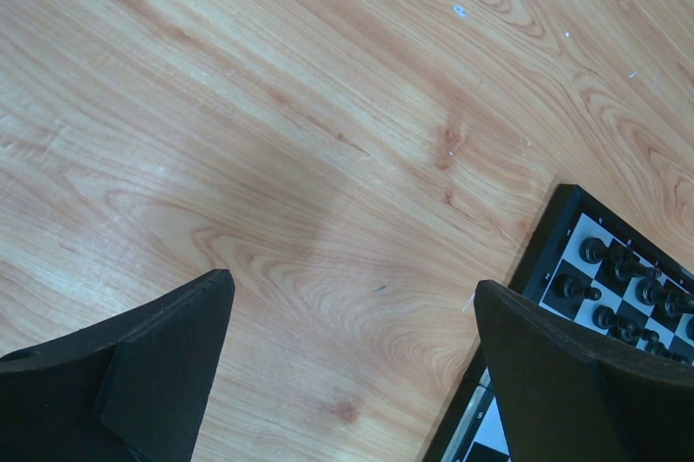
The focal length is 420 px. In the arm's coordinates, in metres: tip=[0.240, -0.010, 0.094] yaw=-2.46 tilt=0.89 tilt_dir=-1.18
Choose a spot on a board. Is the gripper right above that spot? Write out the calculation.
Board: pixel (469, 441)
Where the gripper would land: (300, 260)
Gap right in the image ≈ 0.103 m
Gap up in the image ≈ -0.112 m
Image right, in the arm's axes = (cos(yaw), sin(yaw)) = (cos(-2.46), sin(-2.46)) = (-0.777, -0.630)
Image up, in the arm's axes = (-sin(yaw), cos(yaw)) = (0.630, -0.777)
Move = gap right · image right + gap up · image up = 0.103 · (-0.777, -0.630) + (-0.112) · (0.630, -0.777) = (-0.151, 0.022) m
Target = tip + move = (0.240, -0.010) + (-0.151, 0.022) = (0.089, 0.012) m
Distance to move = √((-0.151)² + 0.022²) = 0.153 m
Lined up (within 0.02 m)? 0.153 ≥ 0.02, so no
